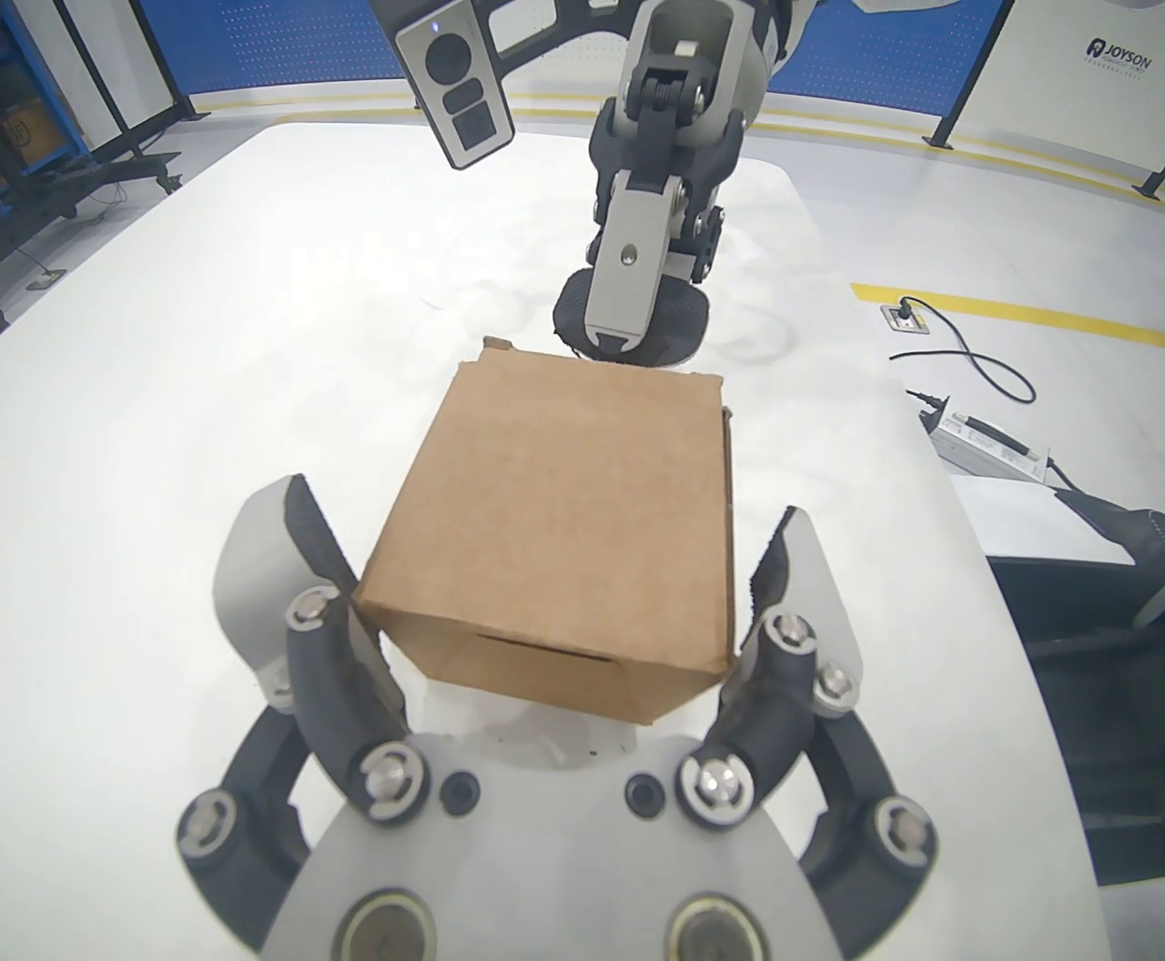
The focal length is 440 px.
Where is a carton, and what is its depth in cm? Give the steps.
Position in the image: (564, 510)
Endpoints: (394, 503), (732, 559)
Size in pixels = sqrt((732 - 394)^2 + (559 - 503)^2) = 343 px
True size: about 8.0 cm
Depth = focal length * true size / size in pixels = 440 * 8.0 / 343 = 10.3 cm
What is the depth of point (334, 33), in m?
2.106
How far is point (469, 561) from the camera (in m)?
0.094
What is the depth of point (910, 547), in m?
0.197
